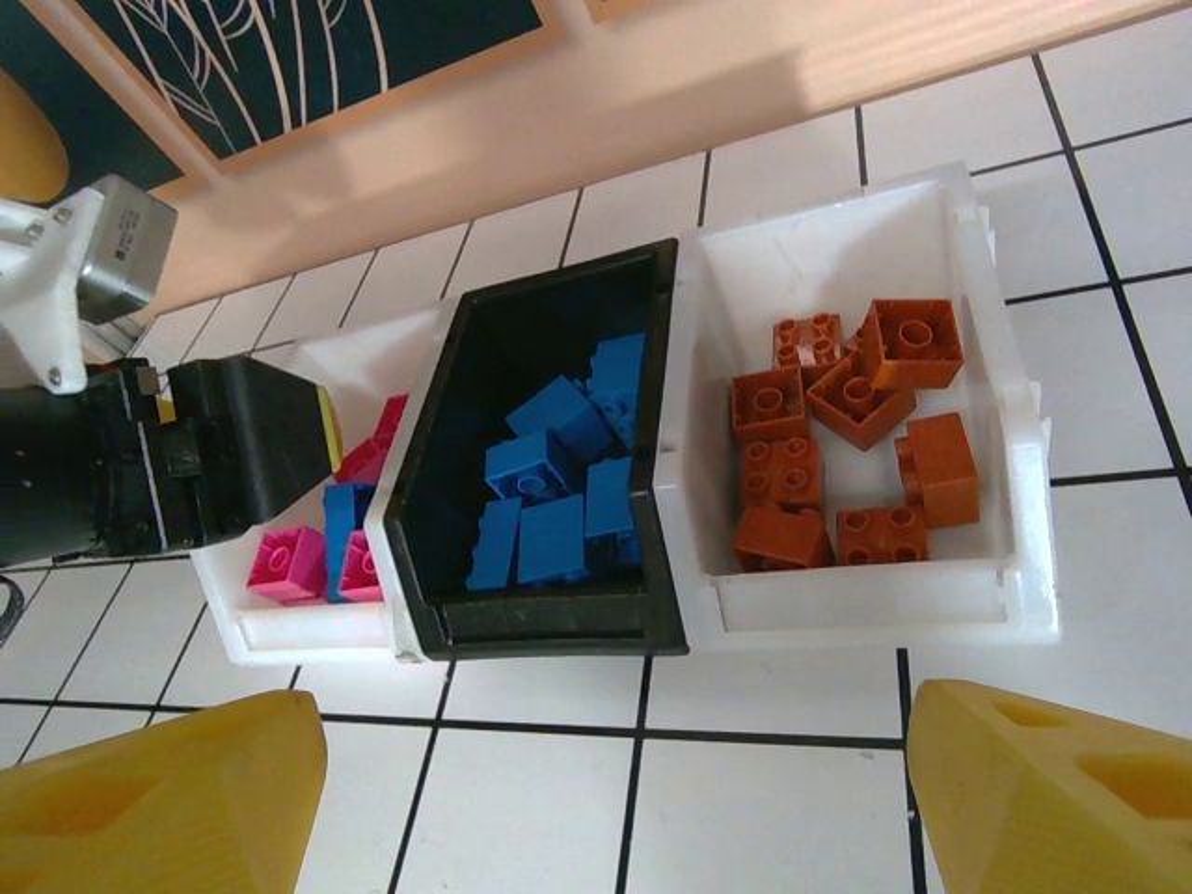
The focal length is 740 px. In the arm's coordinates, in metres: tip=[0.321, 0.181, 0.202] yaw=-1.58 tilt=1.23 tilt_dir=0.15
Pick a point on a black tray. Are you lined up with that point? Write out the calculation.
Black tray: pixel (542, 624)
Spot straight below the gripper: below the picture
Offset right in the picture ~ -0.094 m
Offset up in the picture ~ 0.111 m
Picture right, in the arm's axes = (cos(yaw), sin(yaw)) = (cos(-1.58), sin(-1.58)) = (-0.009, -1.000)
Picture up, in the arm's axes = (-sin(yaw), cos(yaw)) = (1.000, -0.009)
Move = offset right * picture right + offset up * picture up = -0.094 * (-0.009, -1.000) + 0.111 * (1.000, -0.009) = (0.112, 0.093) m
Goal = tip + move = (0.321, 0.181) + (0.112, 0.093) = (0.433, 0.274) m
Distance to move = sqrt(0.112**2 + 0.093**2) = 0.146 m
Lined up (within 0.02 m)? 0.146 >= 0.02, so no
